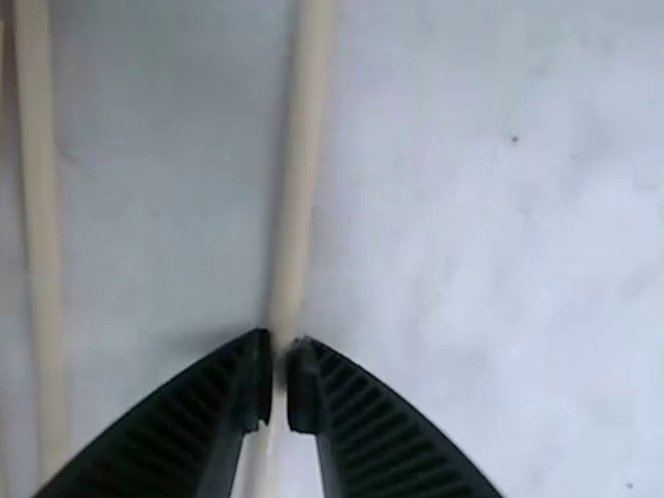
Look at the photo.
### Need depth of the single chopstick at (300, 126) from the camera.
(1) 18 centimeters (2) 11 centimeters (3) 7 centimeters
2

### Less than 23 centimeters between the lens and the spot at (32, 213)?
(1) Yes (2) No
1

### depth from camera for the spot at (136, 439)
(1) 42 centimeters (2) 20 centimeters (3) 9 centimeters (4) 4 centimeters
3

